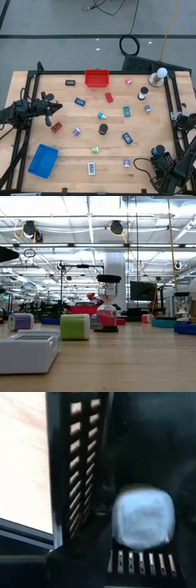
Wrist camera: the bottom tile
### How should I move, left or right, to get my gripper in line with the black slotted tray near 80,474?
Left

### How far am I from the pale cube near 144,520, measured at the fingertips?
About 1.2 centimeters

